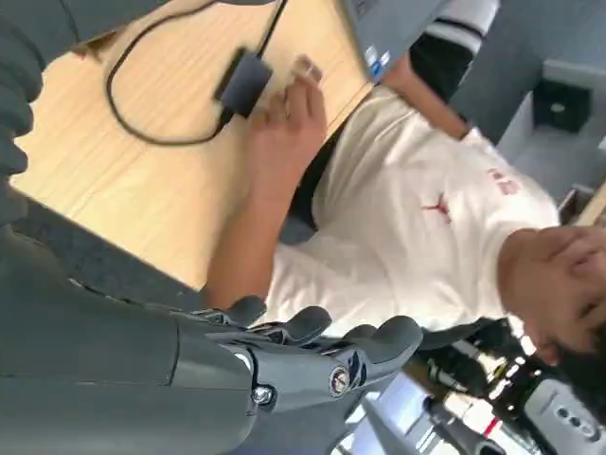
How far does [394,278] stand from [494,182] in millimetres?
246

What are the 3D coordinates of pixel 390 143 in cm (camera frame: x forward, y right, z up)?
(73.9, 15.7, 15.1)

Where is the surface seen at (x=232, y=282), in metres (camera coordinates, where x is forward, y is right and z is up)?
(0.561, -0.097, -0.075)

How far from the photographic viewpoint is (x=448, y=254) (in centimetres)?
64.8

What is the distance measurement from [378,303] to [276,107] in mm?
324

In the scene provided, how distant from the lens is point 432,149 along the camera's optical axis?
28.84 inches

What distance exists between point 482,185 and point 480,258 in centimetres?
13.0

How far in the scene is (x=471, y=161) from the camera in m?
0.719

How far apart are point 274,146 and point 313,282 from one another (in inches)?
8.85

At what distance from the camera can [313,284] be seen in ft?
2.015

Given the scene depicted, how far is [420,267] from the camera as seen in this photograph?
642 mm

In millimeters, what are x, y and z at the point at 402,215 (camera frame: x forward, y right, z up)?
(674, 163, 19)

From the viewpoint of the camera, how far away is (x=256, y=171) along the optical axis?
506 millimetres

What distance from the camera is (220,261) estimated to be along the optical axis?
1.887 feet

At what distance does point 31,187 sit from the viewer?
40.1 cm

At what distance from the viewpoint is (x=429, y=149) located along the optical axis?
28.84 inches
